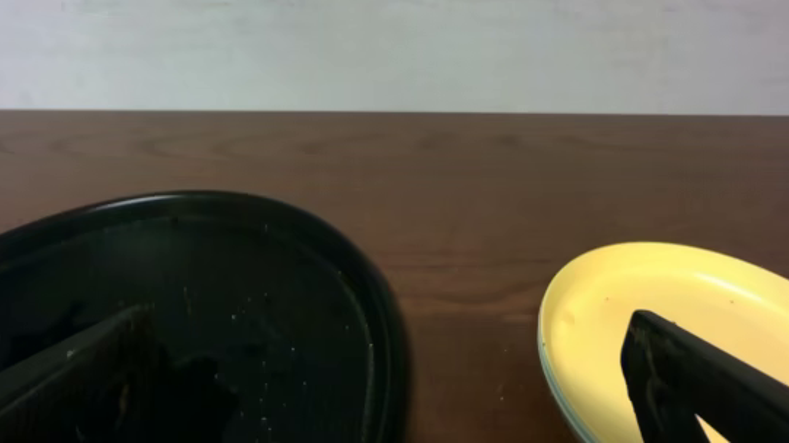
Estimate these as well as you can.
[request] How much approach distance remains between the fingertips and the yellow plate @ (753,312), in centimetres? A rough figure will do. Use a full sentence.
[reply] Measured along the approach axis, the fingertips are short of the yellow plate @ (753,312) by 17cm.
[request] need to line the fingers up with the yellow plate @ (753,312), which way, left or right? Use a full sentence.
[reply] To grasp the yellow plate @ (753,312), the jaws have to slide right.
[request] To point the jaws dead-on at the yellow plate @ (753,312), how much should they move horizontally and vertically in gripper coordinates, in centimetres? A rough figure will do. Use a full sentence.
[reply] The sideways and vertical offset from the gripper's axis to the yellow plate @ (753,312) is 24cm right and 13cm down.
